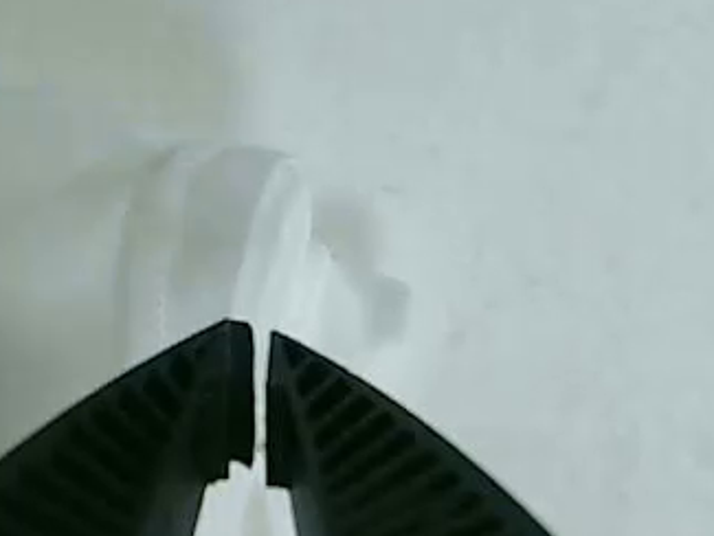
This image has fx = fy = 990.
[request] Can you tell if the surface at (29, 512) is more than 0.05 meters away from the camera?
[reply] yes
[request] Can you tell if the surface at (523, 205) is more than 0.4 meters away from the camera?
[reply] no
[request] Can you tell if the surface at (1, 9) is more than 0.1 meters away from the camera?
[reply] yes
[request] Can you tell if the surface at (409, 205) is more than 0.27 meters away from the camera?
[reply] no
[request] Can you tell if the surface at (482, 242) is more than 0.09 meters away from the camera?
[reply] yes
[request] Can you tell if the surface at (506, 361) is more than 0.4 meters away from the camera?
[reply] no
